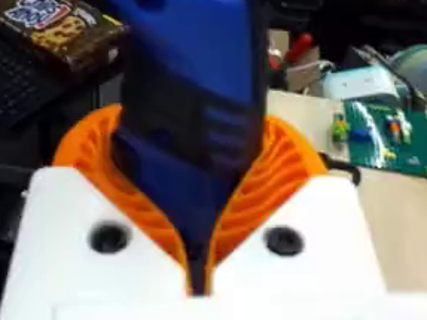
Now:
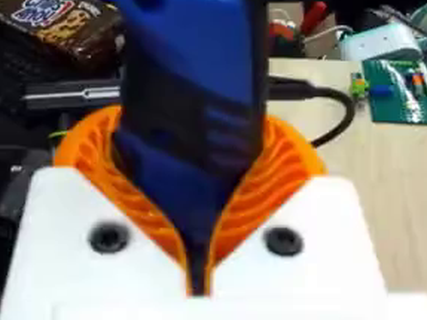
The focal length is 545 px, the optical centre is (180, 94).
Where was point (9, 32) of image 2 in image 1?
[1, 29]
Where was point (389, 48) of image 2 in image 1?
[369, 90]
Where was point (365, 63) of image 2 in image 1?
[346, 103]
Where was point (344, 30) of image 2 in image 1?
[327, 66]
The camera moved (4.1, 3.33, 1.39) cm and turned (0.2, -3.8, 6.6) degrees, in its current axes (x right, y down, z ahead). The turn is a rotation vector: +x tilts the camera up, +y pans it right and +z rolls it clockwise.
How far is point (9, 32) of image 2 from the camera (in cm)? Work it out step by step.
In image 1: (1, 29)
Lens distortion: small
Without the rotation = (1, 29) rotated by (-0.2, 3.8, -6.6) degrees = (34, 51)
Shift in x = 34 - 9 = 25 px
Pixels from centre = 34 - 180 = -146 px
Depth = (focal length × move right - pixels from centre × move ahead) / shift = (545 × 4.1 - (-146) × 1.39) / 25 = (2234.5 - (-202.94)) / 25 = 2437.44 / 25 = 97.5 cm
